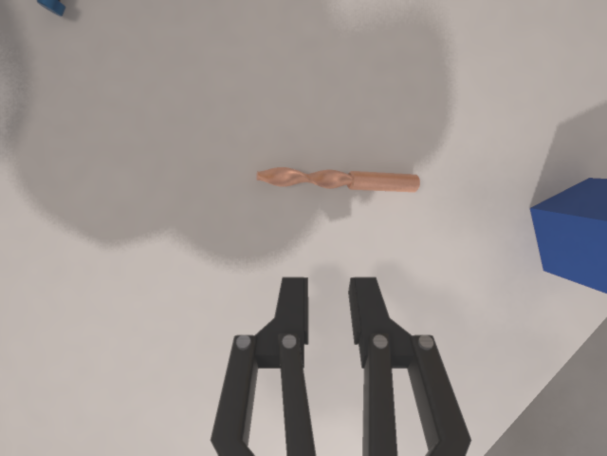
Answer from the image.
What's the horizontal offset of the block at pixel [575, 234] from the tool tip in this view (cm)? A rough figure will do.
Right 12 cm

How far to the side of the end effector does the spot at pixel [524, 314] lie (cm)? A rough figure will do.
Right 12 cm

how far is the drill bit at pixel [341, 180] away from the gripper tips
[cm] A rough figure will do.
5 cm

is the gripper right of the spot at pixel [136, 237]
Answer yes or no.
Yes

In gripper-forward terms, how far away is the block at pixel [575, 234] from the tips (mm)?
33 mm

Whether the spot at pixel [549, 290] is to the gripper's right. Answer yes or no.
Yes

